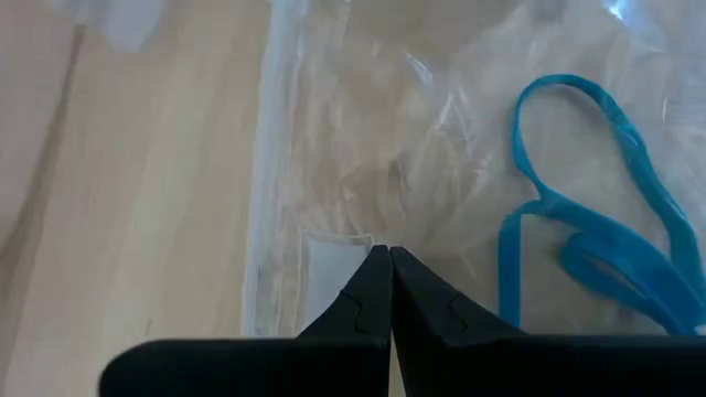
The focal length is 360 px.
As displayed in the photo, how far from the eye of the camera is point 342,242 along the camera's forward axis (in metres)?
0.126

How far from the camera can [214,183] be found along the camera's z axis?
0.424ft

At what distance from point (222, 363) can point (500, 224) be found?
0.106 metres

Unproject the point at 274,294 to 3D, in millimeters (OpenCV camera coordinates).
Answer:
(-29, 33, 125)

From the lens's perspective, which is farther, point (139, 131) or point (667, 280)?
point (139, 131)

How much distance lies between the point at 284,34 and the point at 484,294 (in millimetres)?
117

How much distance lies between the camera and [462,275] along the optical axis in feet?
0.394

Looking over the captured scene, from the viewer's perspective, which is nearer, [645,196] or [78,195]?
[645,196]

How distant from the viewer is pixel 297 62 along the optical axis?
0.133 meters

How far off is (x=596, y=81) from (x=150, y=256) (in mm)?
168

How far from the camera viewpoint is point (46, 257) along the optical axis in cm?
13.7

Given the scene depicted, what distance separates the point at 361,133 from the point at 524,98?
57 millimetres

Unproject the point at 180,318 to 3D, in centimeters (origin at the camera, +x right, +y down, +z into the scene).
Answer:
(-6.3, 4.1, 12.7)

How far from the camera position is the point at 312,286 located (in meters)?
0.125

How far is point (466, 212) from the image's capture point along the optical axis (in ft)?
0.398

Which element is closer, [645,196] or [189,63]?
[645,196]

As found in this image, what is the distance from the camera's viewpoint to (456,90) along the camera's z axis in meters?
0.125
